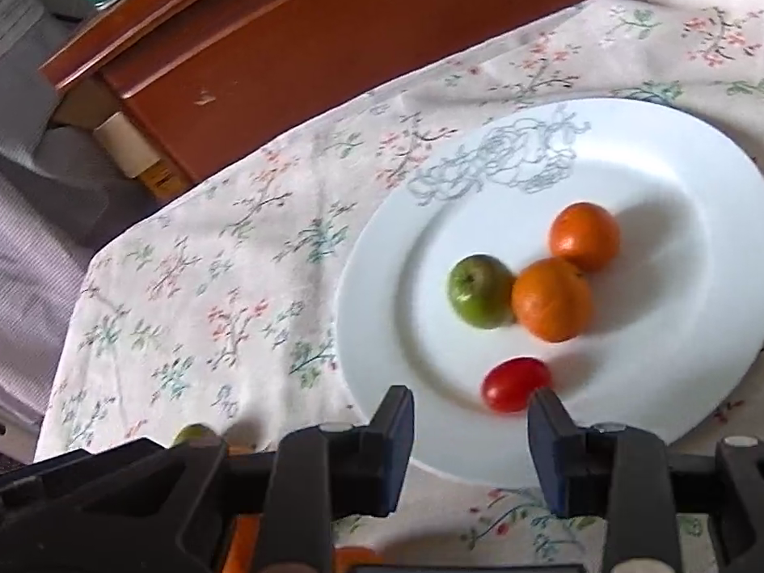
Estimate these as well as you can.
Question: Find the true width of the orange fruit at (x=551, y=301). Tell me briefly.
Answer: Something like 3.0 centimeters.

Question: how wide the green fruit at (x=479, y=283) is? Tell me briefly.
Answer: Best guess: 2.5 centimeters.

